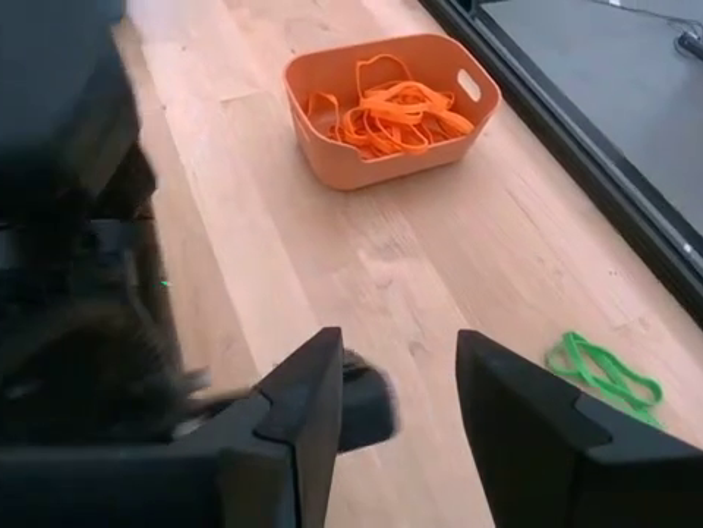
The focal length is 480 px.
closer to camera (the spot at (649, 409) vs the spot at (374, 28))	spot at (649, 409)
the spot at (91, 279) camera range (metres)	0.127
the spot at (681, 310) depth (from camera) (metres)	0.341
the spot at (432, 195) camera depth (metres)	0.377
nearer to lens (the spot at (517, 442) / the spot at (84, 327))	spot at (517, 442)
